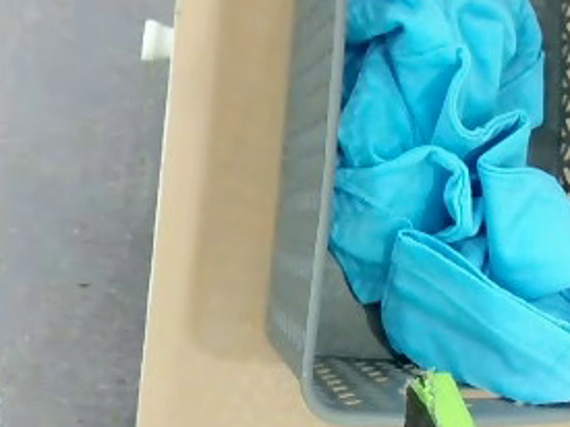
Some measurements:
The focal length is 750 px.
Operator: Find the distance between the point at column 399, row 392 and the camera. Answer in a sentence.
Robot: Relative to the camera, the point at column 399, row 392 sits at a depth of 0.404 metres.
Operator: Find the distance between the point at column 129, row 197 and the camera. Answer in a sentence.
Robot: Relative to the camera, the point at column 129, row 197 sits at a depth of 1.288 metres.
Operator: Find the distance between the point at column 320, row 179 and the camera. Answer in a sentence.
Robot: Relative to the camera, the point at column 320, row 179 sits at a depth of 0.356 metres.
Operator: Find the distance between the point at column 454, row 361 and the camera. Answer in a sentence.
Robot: Relative to the camera, the point at column 454, row 361 sits at a depth of 0.429 metres.
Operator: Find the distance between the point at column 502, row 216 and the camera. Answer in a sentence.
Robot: Relative to the camera, the point at column 502, row 216 sits at a depth of 0.407 metres.
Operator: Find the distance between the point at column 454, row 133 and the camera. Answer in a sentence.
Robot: Relative to the camera, the point at column 454, row 133 sits at a depth of 0.392 metres.
